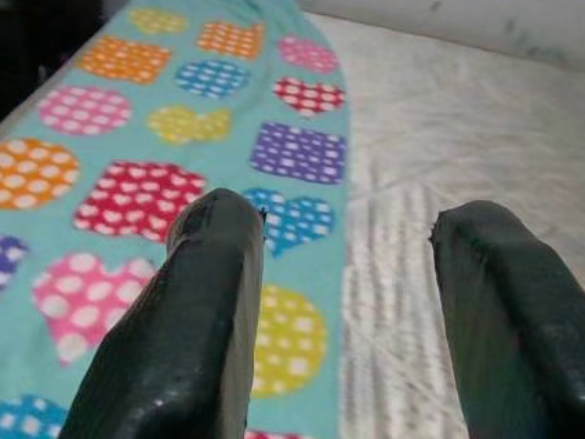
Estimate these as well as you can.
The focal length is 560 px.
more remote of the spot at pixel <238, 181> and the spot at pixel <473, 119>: The spot at pixel <473, 119>
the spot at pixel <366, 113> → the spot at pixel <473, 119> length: 21 cm
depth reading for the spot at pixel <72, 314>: 54 cm
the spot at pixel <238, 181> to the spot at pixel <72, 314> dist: 28 cm
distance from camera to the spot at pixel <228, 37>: 105 cm
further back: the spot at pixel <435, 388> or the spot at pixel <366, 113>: The spot at pixel <366, 113>
